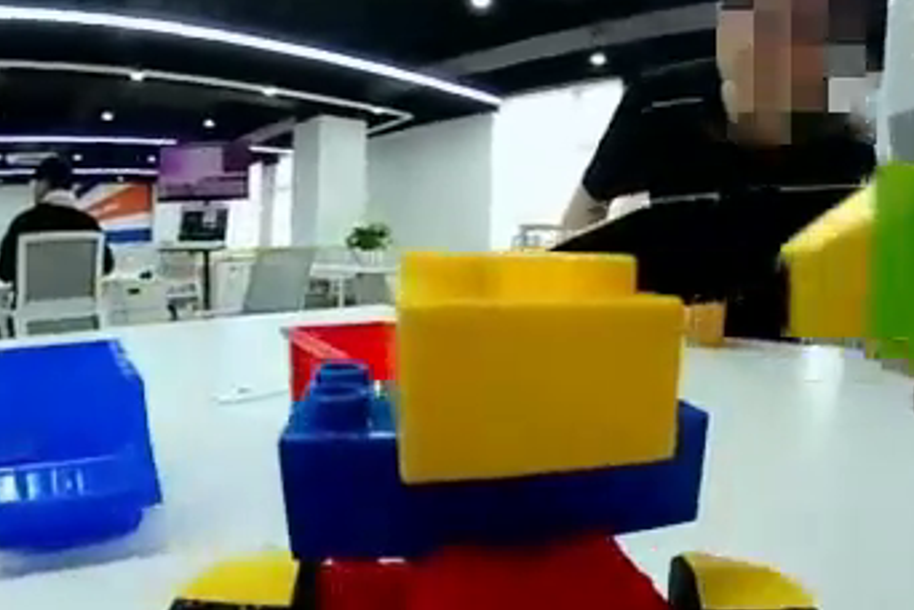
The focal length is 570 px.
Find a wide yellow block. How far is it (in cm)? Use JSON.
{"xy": [535, 365], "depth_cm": 7.5}
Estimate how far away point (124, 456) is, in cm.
23.7
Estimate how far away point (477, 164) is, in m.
5.406
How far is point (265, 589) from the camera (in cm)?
8.4
